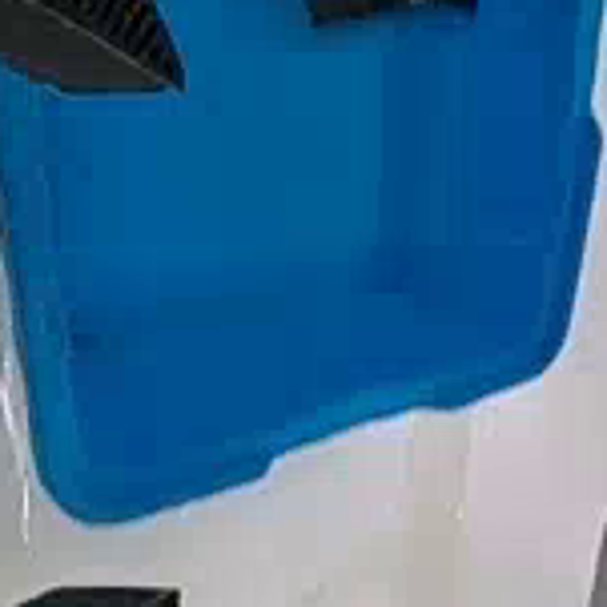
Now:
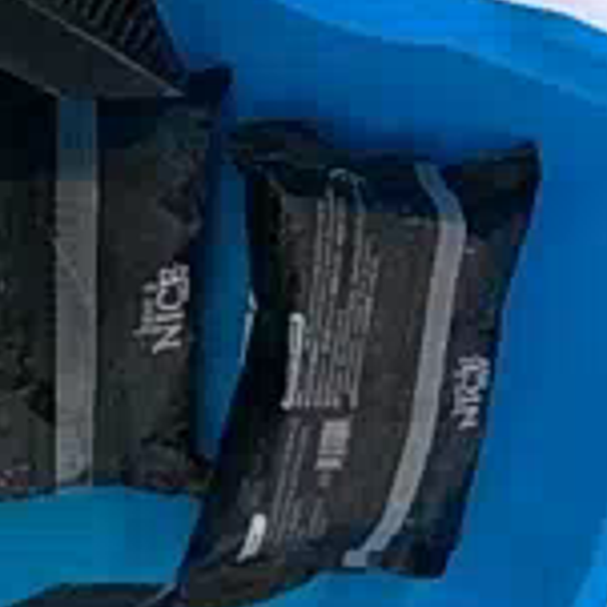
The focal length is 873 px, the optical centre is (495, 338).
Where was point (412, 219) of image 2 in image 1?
out of view
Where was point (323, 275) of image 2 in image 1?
out of view
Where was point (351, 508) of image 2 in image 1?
out of view
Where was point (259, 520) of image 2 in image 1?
out of view
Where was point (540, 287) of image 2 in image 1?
out of view
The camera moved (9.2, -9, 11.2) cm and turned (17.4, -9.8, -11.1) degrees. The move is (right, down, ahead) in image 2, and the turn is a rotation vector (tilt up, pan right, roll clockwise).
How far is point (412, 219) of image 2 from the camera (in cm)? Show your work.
Match in image 1: out of view, so can't triangulate
Estimated depth ≈ 21.8 cm
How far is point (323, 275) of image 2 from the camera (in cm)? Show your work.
Match in image 1: out of view, so can't triangulate
Estimated depth ≈ 20.8 cm
